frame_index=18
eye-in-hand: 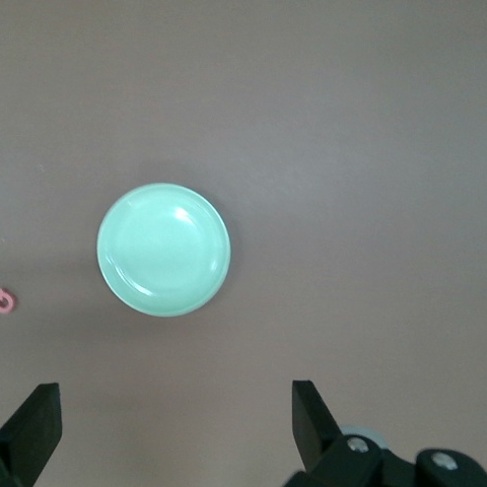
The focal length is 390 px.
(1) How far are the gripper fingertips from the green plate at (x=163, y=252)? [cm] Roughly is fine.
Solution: 45 cm.
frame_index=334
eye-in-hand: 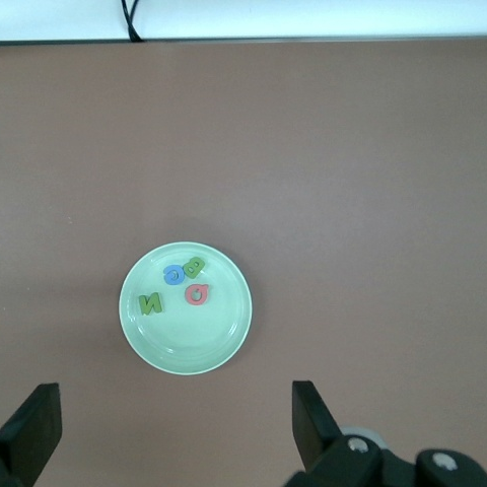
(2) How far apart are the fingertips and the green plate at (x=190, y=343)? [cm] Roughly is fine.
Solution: 45 cm.
